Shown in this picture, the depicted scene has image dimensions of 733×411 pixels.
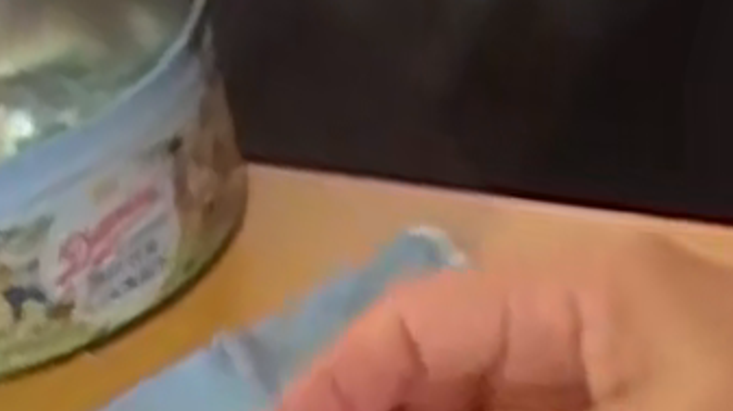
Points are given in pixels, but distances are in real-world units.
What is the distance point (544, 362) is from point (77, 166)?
0.19 metres

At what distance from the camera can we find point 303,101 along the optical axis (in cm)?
88.5

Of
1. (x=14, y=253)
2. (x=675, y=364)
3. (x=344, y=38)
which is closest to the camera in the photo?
(x=675, y=364)

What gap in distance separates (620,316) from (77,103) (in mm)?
365

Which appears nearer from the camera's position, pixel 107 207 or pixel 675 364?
pixel 675 364

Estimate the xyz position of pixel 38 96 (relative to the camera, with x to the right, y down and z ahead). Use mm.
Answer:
(-135, -45, 598)

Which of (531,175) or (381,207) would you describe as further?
(531,175)

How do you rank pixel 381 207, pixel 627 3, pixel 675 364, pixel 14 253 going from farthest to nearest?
pixel 627 3, pixel 381 207, pixel 14 253, pixel 675 364

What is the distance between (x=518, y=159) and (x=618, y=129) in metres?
0.08

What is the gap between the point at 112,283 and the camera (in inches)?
17.70

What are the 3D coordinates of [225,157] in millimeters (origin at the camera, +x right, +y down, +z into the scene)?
(-48, -16, 500)

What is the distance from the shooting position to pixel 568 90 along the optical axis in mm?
798

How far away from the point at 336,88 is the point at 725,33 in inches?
9.21

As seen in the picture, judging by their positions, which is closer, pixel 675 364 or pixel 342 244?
pixel 675 364

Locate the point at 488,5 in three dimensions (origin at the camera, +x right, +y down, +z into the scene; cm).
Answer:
(6.1, -10.1, 75.1)

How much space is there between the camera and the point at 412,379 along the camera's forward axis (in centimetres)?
29.0

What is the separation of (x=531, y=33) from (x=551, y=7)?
30 millimetres

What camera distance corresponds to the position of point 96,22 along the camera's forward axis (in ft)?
1.86

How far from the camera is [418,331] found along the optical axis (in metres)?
0.29

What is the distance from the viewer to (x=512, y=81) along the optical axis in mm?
812

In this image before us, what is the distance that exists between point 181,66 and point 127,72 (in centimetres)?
12.5

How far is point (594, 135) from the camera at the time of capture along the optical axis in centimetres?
82.9

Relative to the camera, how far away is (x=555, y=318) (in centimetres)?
28.6
